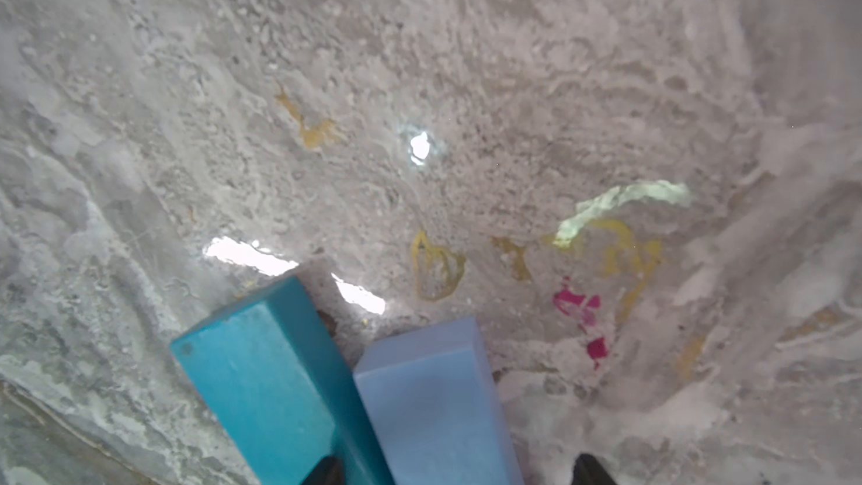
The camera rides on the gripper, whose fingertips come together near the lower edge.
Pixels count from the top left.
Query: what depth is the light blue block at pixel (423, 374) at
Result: 8.8 cm
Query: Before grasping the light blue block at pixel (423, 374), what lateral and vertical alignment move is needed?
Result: left: 0.7 cm, then up: 2.6 cm
